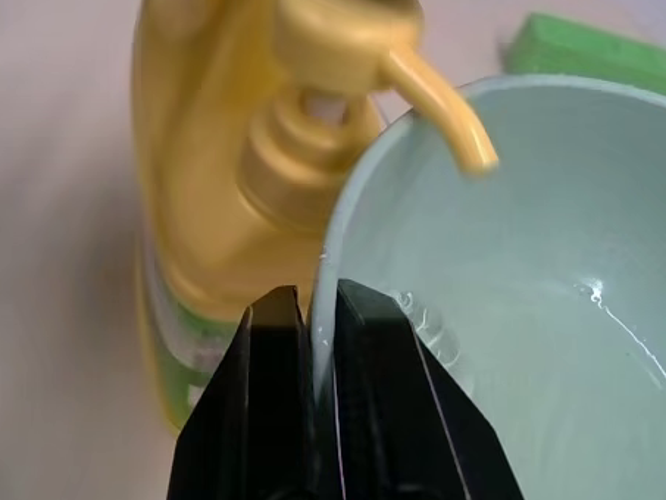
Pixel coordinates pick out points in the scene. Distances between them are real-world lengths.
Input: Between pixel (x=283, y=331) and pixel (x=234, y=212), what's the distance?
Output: About 6 cm, straight-line.
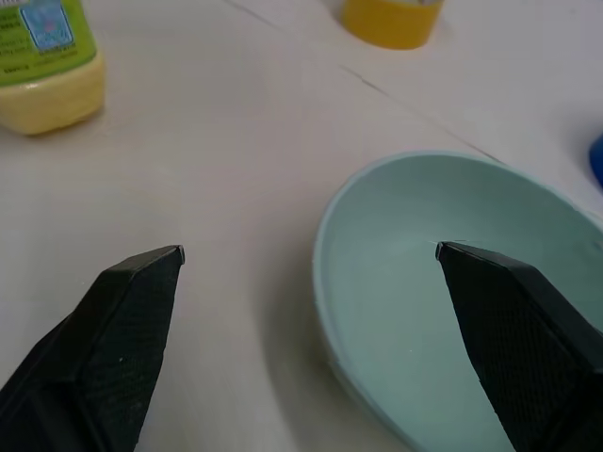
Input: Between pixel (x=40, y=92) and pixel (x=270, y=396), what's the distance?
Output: About 18 cm, straight-line.
